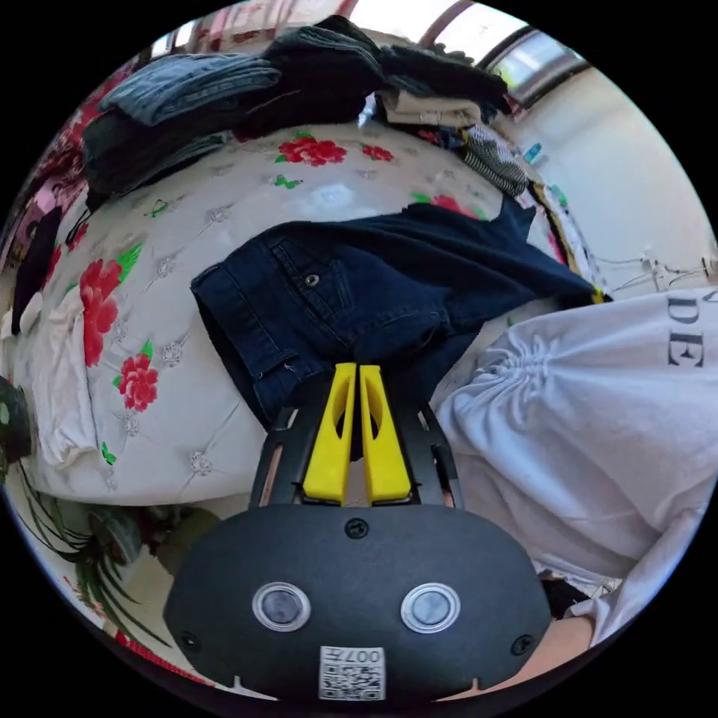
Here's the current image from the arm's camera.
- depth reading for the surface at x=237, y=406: 28 cm.
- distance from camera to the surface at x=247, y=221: 32 cm.
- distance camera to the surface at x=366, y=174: 42 cm.
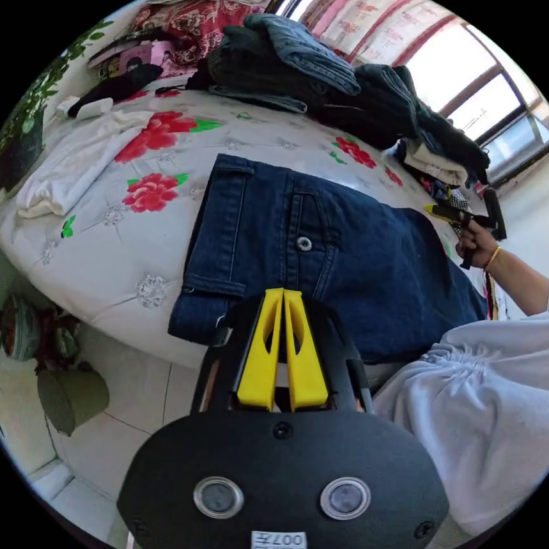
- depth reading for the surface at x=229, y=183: 26 cm.
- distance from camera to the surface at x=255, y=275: 22 cm.
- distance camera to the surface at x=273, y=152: 38 cm.
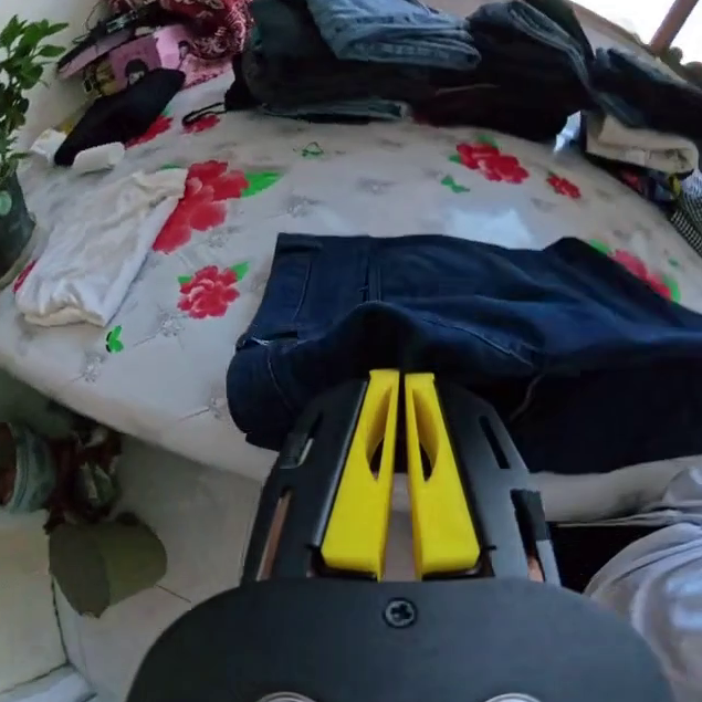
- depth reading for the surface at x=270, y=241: 49 cm.
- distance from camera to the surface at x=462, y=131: 68 cm.
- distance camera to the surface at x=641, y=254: 52 cm.
